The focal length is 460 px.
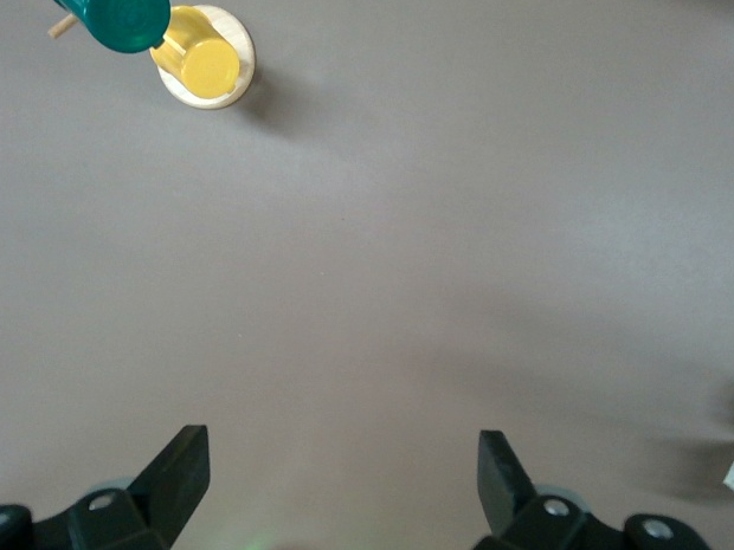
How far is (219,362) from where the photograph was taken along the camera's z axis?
68.4cm

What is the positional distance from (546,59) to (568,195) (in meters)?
0.180

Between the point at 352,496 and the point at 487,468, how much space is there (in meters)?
0.627

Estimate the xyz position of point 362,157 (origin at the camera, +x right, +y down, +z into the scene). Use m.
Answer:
(-0.006, -0.160, 0.630)

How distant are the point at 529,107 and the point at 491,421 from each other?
0.444 m

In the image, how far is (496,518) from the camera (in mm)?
131

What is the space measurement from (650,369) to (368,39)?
600mm

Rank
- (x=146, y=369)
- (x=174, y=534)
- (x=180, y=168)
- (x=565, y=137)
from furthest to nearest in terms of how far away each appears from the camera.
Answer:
(x=146, y=369) → (x=180, y=168) → (x=565, y=137) → (x=174, y=534)

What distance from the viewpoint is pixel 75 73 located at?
0.642 metres

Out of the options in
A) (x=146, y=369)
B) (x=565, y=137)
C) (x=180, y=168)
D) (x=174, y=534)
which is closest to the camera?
(x=174, y=534)

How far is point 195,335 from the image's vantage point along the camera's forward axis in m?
0.681

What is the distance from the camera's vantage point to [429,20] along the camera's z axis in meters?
0.600

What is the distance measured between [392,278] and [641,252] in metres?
0.342

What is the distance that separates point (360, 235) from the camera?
644mm

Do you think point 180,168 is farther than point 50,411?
No

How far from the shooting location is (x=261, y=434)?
69.6 cm

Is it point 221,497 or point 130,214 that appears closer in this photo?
point 130,214

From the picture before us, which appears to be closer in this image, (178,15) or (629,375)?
(178,15)

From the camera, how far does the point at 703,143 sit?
0.596 meters

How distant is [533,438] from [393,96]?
0.526 meters

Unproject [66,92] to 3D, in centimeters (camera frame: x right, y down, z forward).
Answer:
(-42.0, -25.5, 64.6)

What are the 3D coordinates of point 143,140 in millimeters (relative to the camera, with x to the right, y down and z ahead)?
(-314, -190, 648)

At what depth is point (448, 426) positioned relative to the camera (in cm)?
67.2
